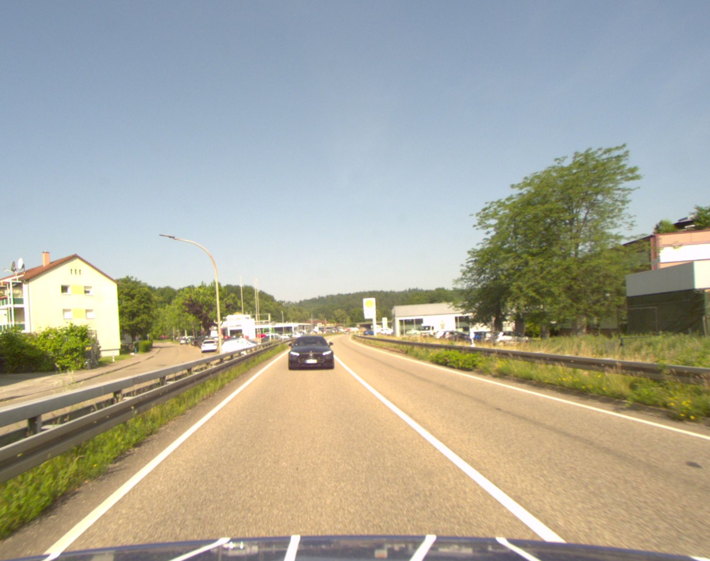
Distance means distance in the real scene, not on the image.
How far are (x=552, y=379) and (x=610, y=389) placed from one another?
177 cm

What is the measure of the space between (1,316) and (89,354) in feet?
83.1

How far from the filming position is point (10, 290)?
116 ft

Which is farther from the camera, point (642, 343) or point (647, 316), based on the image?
point (647, 316)

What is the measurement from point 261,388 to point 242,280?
109 ft

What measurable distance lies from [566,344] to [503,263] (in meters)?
18.9

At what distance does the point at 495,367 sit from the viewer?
543 inches

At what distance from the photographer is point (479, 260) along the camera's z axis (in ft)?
173

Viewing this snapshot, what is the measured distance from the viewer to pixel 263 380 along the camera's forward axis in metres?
13.4

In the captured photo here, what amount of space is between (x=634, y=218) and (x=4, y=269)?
66096mm

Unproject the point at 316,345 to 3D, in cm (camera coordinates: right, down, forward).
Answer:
(-197, 318, 1901)

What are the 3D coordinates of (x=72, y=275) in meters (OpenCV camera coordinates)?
(-30.67, -0.72, 39.73)

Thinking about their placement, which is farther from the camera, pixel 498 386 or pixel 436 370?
pixel 436 370

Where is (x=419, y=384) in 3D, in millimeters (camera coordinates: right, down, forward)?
(1888, 3236, 12375)

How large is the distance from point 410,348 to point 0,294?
40.5 m

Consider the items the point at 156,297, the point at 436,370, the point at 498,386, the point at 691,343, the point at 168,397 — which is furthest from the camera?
the point at 156,297

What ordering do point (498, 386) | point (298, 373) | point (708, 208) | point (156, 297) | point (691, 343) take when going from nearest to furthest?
point (498, 386) < point (298, 373) < point (691, 343) < point (708, 208) < point (156, 297)

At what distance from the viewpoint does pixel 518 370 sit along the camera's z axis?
493 inches

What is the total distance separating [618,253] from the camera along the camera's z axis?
38838 millimetres

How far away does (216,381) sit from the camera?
11.0 m

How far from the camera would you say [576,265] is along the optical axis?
3632cm

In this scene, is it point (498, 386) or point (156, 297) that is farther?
point (156, 297)

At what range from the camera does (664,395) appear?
7.73 meters
